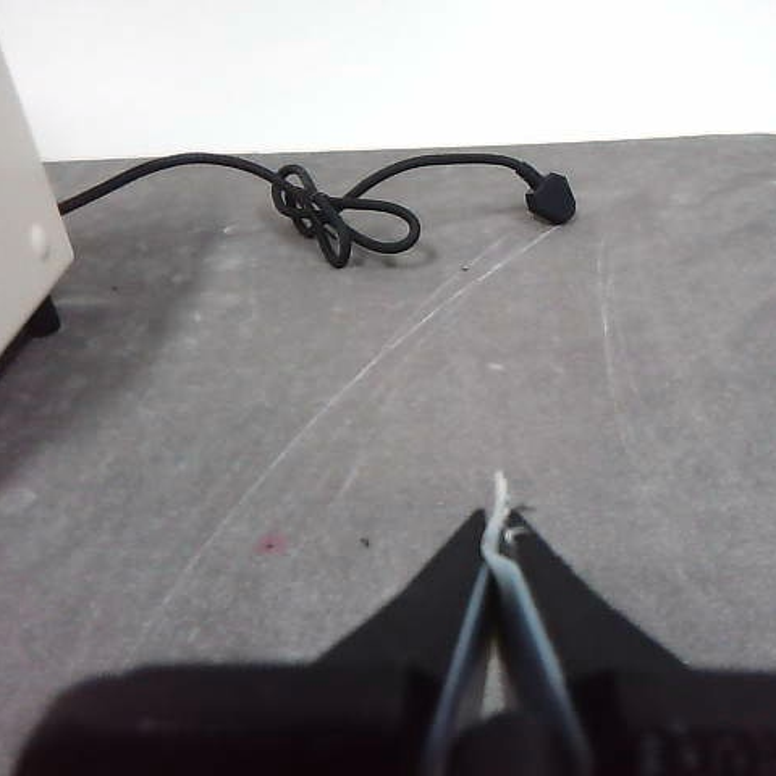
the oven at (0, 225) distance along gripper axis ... 23.9 cm
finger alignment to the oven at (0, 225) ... left: 23.7 cm, up: 1.8 cm
